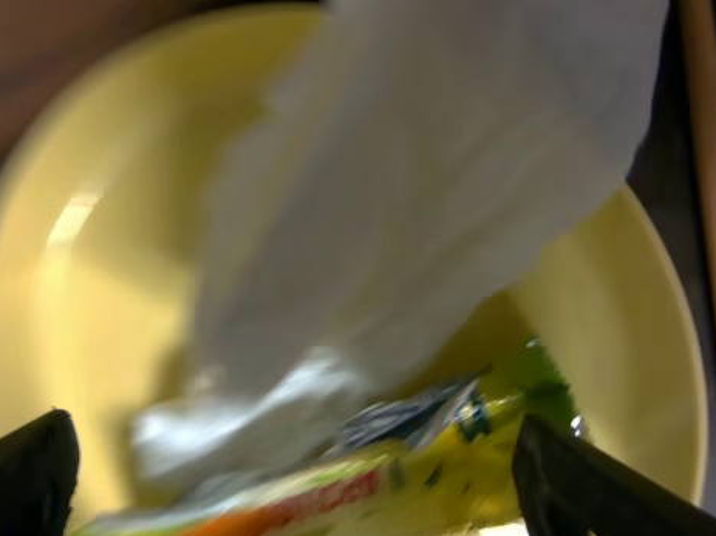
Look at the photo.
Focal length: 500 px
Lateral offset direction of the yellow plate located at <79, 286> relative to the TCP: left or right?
left
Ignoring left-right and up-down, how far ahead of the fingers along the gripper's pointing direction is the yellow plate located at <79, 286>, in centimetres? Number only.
6.8
